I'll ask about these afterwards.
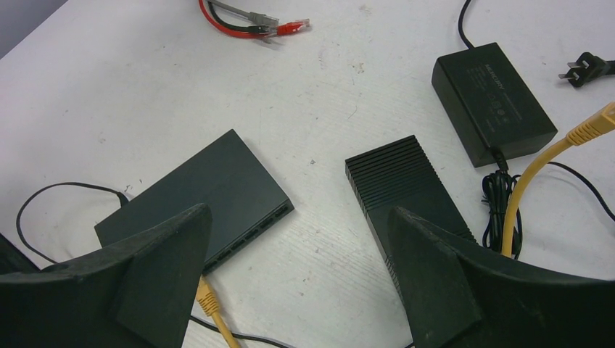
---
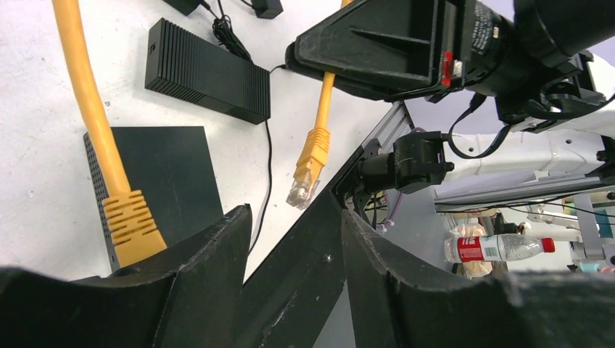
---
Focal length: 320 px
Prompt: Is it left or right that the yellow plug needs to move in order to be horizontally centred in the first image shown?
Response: right

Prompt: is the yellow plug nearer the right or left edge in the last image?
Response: left

